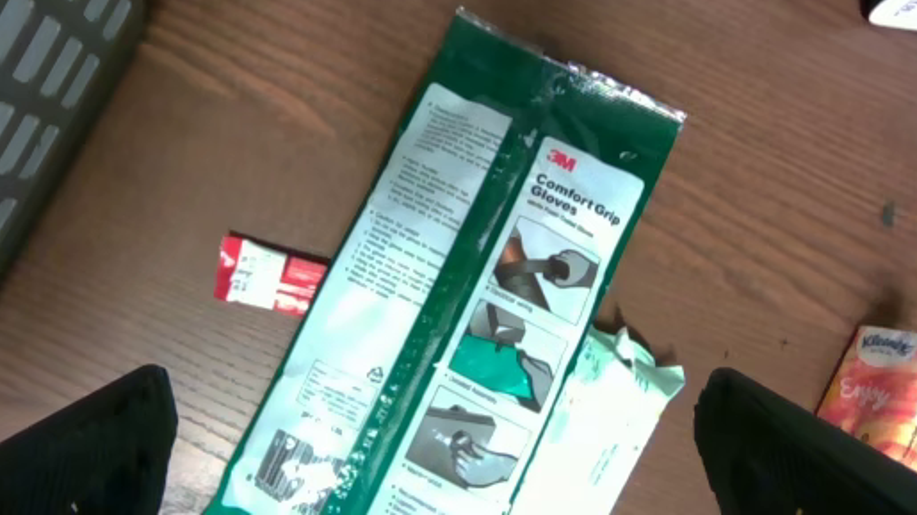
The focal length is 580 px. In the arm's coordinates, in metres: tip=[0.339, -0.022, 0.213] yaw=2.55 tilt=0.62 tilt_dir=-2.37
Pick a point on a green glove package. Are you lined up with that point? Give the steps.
Green glove package: at (401, 426)
Spot straight below the gripper: (370, 321)
Offset right in the picture ≈ 0.016 m
Offset up in the picture ≈ -0.051 m
Picture right, in the arm's axes = (cos(yaw), sin(yaw)) = (cos(2.55), sin(2.55)) = (-0.830, 0.558)
Picture up, in the arm's axes = (-sin(yaw), cos(yaw)) = (-0.558, -0.830)
Move = offset right × picture right + offset up × picture up = 0.016 × (-0.830, 0.558) + (-0.051) × (-0.558, -0.830) = (0.015, 0.051) m
New position = tip + move = (0.339, -0.022) + (0.015, 0.051) = (0.354, 0.029) m
Distance to move = √(0.015² + 0.051²) = 0.053 m
Lined up (within 0.02 m)? 0.053 ≥ 0.02, so no
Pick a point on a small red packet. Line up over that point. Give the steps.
Small red packet: at (271, 277)
Spot straight below the gripper: (370, 321)
Offset right in the picture ≈ -0.051 m
Offset up in the picture ≈ 0.021 m
Picture right, in the arm's axes = (cos(yaw), sin(yaw)) = (cos(2.55), sin(2.55)) = (-0.830, 0.558)
Picture up, in the arm's axes = (-sin(yaw), cos(yaw)) = (-0.558, -0.830)
Move = offset right × picture right + offset up × picture up = -0.051 × (-0.830, 0.558) + 0.021 × (-0.558, -0.830) = (0.031, -0.046) m
New position = tip + move = (0.339, -0.022) + (0.031, -0.046) = (0.370, -0.068) m
Distance to move = √(0.031² + (-0.046)²) = 0.055 m
Lined up before moving (within 0.02 m)? 0.055 ≥ 0.02, so no
